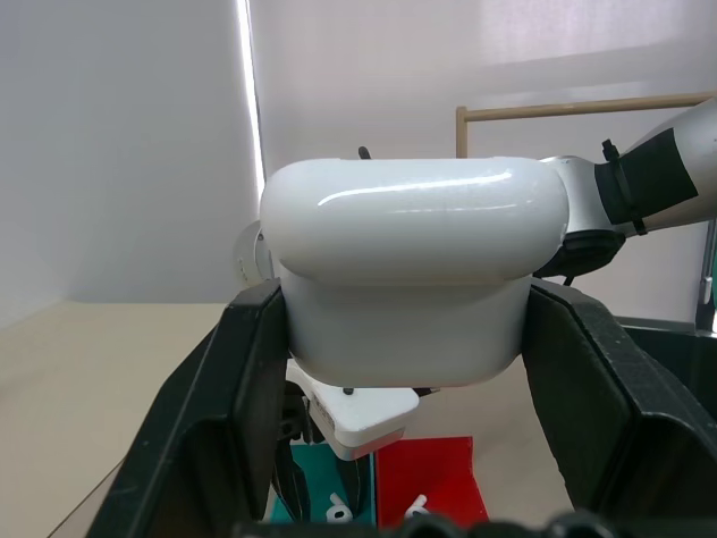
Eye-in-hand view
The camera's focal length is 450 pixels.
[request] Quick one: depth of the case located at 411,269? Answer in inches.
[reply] about 3.0 inches
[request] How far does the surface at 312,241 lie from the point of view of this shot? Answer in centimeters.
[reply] about 7.4 centimeters
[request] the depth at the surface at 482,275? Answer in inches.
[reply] about 3.1 inches
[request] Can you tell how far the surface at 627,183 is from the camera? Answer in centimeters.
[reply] about 27.7 centimeters
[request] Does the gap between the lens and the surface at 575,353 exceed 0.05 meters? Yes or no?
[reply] yes
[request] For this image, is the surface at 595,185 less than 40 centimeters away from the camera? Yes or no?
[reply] yes
